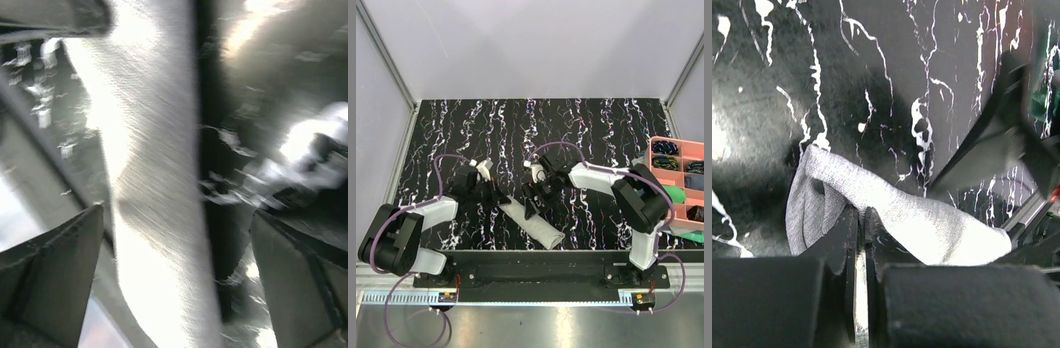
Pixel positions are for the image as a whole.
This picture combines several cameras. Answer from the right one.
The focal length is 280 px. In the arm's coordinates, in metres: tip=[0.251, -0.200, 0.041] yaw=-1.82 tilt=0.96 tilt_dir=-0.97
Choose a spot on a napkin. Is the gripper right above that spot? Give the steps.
Napkin: pixel (924, 218)
Where the gripper would land: (854, 209)
Offset right in the picture ~ 0.061 m
Offset up in the picture ~ -0.017 m
Picture right, in the arm's axes = (cos(yaw), sin(yaw)) = (cos(-1.82), sin(-1.82)) = (-0.247, -0.969)
Picture up, in the arm's axes = (-sin(yaw), cos(yaw)) = (0.969, -0.247)
Move = offset right * picture right + offset up * picture up = 0.061 * (-0.247, -0.969) + (-0.017) * (0.969, -0.247) = (-0.032, -0.055) m
Target = tip + move = (0.251, -0.200) + (-0.032, -0.055) = (0.219, -0.255) m
Distance to move = sqrt((-0.032)**2 + (-0.055)**2) = 0.064 m
Lined up (within 0.02 m)? 0.064 >= 0.02, so no
